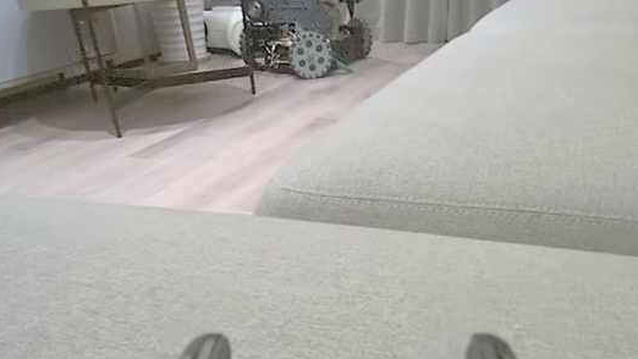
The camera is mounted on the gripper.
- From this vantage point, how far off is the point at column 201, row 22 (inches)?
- 139.6 inches
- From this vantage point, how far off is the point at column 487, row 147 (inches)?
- 23.9 inches
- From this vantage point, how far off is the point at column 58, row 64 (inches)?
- 103.6 inches
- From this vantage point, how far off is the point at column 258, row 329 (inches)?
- 11.1 inches
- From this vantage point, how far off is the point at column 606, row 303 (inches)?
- 11.2 inches
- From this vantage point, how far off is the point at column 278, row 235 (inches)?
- 16.1 inches
